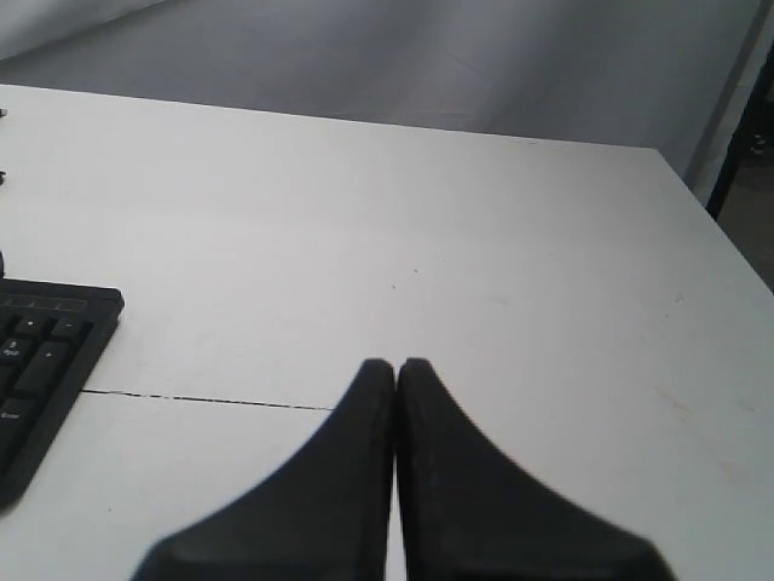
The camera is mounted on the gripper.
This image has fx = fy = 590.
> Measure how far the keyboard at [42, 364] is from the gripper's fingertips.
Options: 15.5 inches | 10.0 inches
10.0 inches
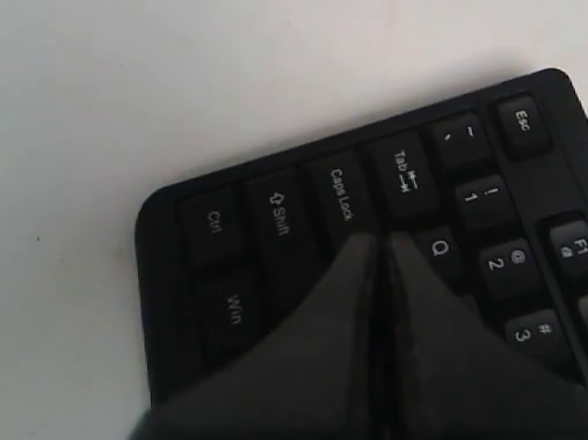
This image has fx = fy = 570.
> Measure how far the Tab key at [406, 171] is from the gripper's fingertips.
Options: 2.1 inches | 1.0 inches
2.1 inches
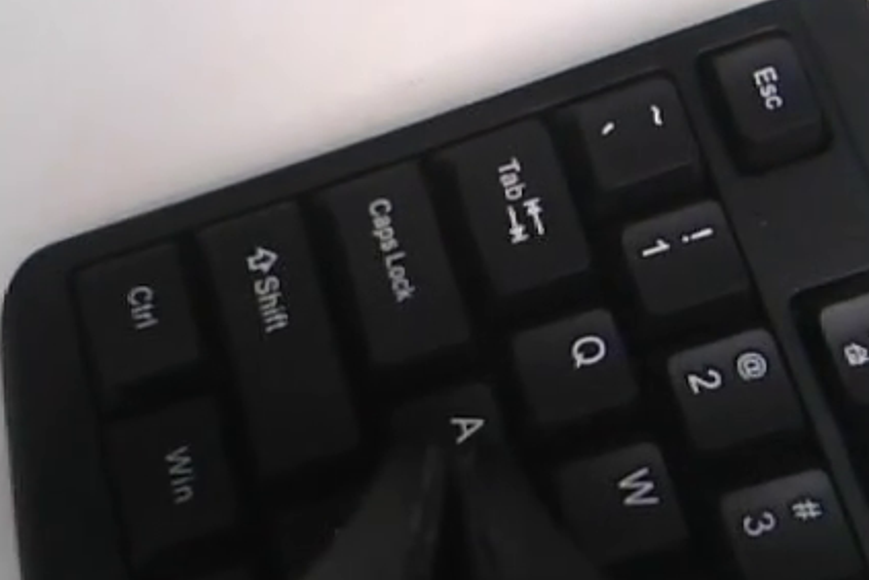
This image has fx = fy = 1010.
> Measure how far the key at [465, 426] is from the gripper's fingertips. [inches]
0.9 inches
